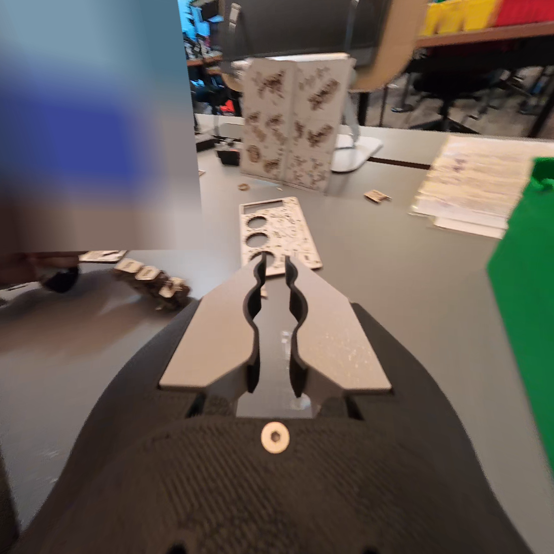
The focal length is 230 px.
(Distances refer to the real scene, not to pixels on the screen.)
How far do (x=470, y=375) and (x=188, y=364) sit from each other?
20.5cm

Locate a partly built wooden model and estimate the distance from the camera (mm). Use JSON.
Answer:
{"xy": [153, 284], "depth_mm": 242}

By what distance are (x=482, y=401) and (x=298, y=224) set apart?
0.831ft

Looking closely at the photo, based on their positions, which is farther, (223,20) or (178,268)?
(223,20)

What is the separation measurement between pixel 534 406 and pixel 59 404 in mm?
359

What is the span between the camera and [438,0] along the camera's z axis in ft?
6.844

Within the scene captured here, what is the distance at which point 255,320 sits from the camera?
231 mm

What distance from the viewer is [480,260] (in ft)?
0.800

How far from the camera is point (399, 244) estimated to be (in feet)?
0.908

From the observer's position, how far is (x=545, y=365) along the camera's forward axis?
5.72 inches

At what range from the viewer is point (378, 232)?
29.5 cm

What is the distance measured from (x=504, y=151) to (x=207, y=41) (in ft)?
11.672

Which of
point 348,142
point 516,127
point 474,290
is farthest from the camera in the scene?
point 516,127

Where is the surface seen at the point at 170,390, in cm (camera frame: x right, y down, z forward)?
(-2.9, 3.1, 6.3)

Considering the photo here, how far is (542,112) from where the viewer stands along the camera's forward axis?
4.111 ft

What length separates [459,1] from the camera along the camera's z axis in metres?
1.033

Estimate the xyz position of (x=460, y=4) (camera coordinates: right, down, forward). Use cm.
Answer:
(81.9, -121.5, 103.7)

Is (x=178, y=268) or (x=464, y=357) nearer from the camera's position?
(x=464, y=357)
